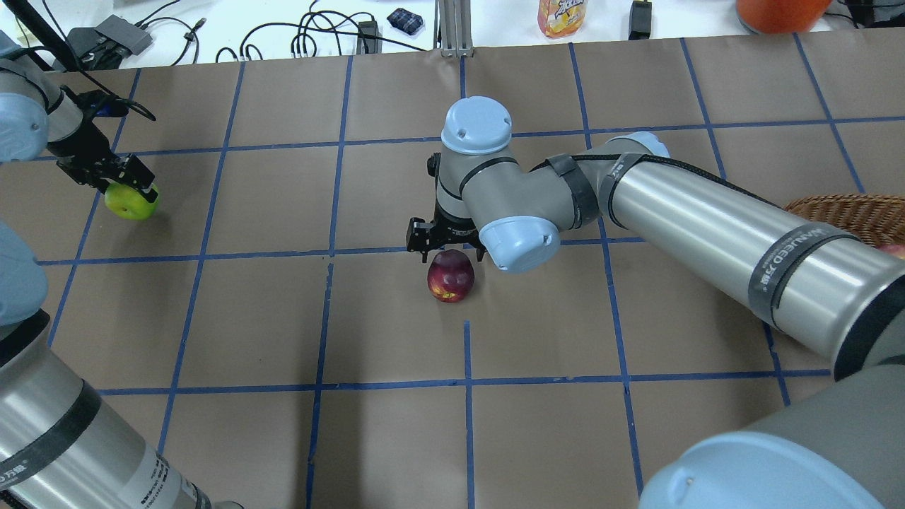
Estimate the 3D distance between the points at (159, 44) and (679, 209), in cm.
134.7
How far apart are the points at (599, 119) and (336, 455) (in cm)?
77.8
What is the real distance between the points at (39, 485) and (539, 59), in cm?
102.2
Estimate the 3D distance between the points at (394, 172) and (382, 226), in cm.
11.8
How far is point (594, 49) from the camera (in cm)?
105.4
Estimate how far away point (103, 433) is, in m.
0.402
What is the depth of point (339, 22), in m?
1.232
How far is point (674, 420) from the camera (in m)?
0.744
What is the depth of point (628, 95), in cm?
99.8
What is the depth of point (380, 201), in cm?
93.5
